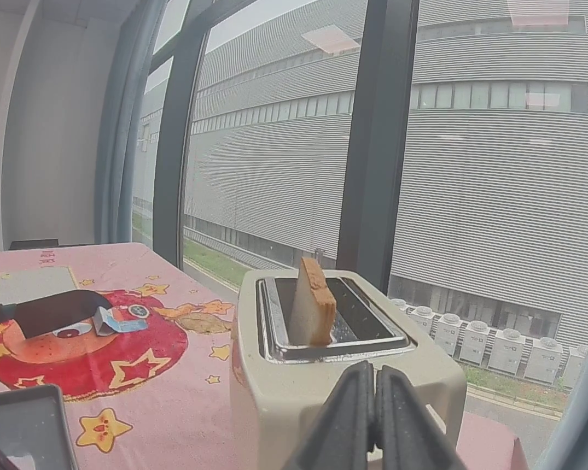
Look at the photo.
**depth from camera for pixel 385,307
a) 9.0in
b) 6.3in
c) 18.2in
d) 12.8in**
a

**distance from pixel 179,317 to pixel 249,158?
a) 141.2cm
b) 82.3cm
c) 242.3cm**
b

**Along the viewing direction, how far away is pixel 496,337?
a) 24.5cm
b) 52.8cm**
b

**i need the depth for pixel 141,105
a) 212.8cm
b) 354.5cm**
a

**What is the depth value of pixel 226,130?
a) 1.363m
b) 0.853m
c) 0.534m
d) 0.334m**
a

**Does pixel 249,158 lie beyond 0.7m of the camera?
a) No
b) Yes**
b

